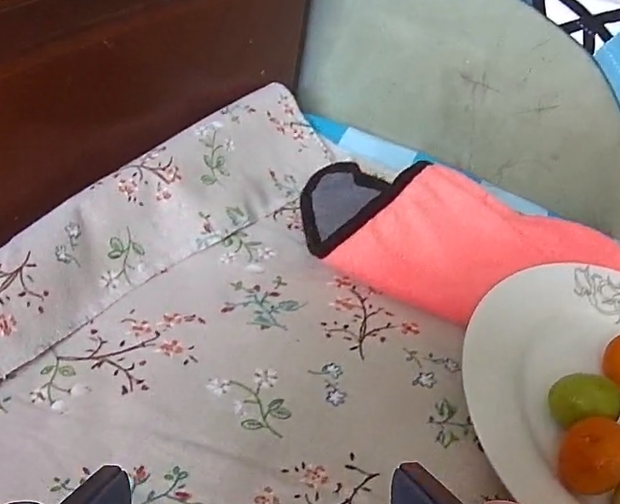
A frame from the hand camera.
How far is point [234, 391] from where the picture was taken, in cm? 27.3
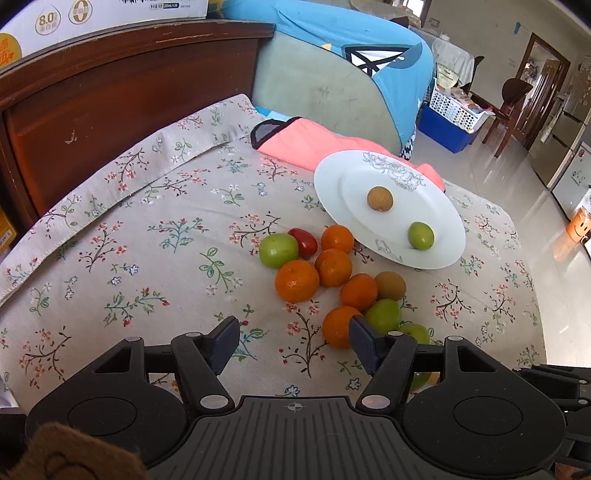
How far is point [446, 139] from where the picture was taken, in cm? 153.0
